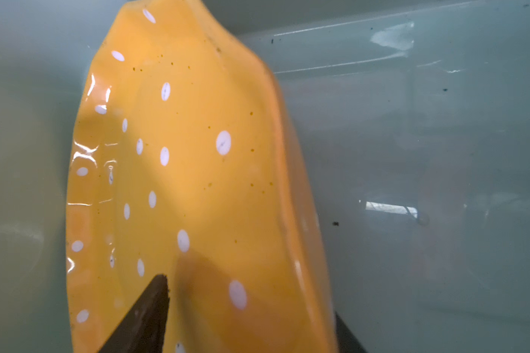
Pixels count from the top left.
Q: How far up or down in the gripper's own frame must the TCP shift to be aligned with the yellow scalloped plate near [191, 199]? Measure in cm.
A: 2.7 centimetres up
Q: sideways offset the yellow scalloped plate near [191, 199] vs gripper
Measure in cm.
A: 1.3 centimetres left
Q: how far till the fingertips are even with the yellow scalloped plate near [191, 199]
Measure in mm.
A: Roughly 15 millimetres
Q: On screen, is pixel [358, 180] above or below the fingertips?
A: Above
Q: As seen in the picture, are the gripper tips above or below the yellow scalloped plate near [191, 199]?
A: Below
